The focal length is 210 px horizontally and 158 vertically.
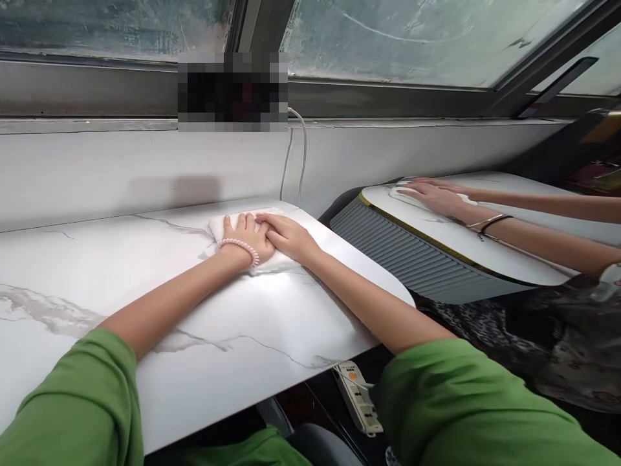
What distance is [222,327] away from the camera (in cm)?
24.4

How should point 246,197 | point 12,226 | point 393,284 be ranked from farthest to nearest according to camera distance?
point 246,197, point 393,284, point 12,226

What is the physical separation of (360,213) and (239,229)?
0.426 m

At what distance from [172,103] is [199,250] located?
343 mm

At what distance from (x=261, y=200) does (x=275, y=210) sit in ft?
0.324

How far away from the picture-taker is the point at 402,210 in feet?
2.314

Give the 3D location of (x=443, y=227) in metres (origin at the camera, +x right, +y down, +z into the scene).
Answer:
(0.269, -0.014, 0.698)

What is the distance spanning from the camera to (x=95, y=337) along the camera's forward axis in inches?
4.61

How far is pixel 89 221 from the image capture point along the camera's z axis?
242mm

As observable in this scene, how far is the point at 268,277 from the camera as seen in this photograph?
0.337 meters

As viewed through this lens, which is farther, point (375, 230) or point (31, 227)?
point (375, 230)

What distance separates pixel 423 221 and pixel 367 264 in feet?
0.944

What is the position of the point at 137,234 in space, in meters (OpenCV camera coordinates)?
(-0.274, 0.002, 0.275)

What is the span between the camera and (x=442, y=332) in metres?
0.315

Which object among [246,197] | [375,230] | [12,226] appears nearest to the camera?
[12,226]

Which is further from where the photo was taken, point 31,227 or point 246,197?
point 246,197

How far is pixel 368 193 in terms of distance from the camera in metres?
0.709

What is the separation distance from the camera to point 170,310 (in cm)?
18.5

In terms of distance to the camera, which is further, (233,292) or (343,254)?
(343,254)

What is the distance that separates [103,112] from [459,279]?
827mm

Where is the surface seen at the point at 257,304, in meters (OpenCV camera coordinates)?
(-0.064, 0.132, 0.291)

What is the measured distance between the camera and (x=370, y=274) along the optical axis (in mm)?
449

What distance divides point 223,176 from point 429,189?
21.75 inches
